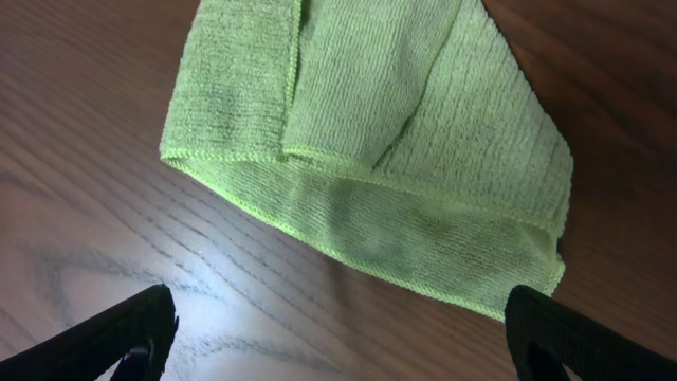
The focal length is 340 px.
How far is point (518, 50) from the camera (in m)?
0.182
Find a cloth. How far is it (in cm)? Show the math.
Pixel: (358, 121)
Edge pixels: (182, 59), (569, 186)
Size in the image = sqrt((569 - 182)^2 + (186 - 59)^2) = 407 px
Actual size ≈ 19.1 cm
Depth = focal length * actual size / size in the image = 340 * 19.1 / 407 = 16.0 cm
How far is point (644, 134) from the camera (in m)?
0.176
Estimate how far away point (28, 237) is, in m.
0.202
